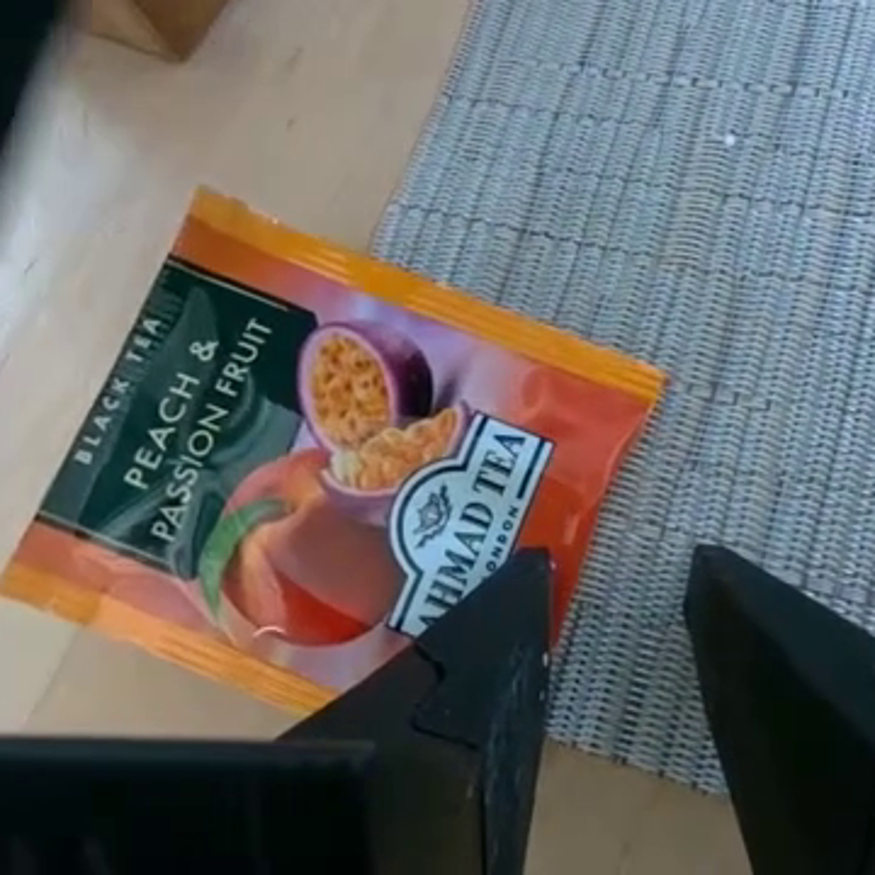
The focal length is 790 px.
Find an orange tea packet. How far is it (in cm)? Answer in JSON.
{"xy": [356, 433], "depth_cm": 10.8}
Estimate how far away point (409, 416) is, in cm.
10.8
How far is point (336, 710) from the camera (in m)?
0.063
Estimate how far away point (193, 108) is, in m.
0.149
